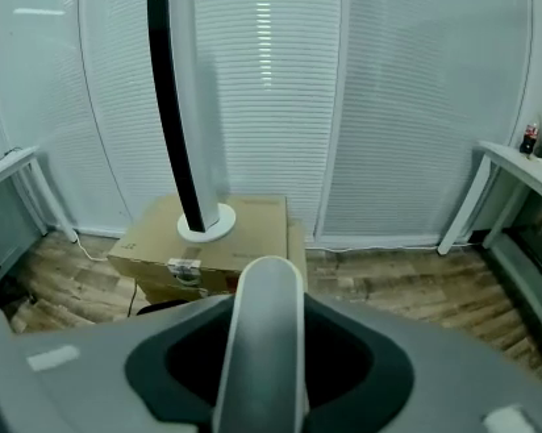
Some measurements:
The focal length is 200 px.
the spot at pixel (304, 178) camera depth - 36 inches
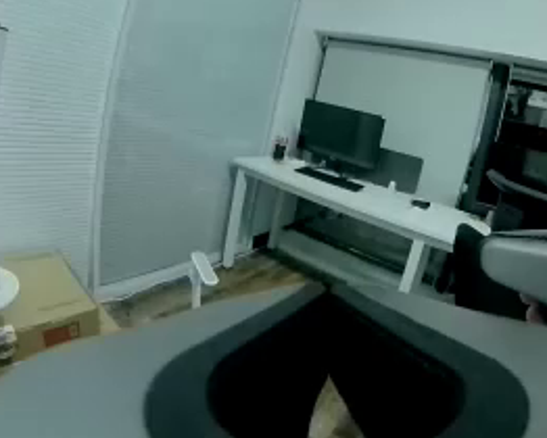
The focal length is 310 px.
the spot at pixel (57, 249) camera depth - 53 inches
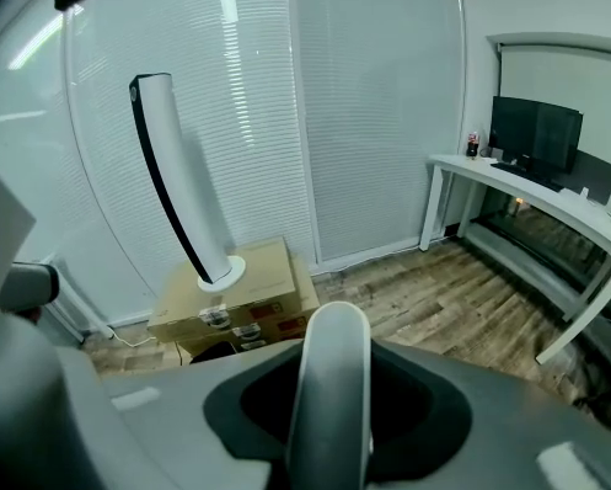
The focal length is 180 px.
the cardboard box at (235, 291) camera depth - 30 inches
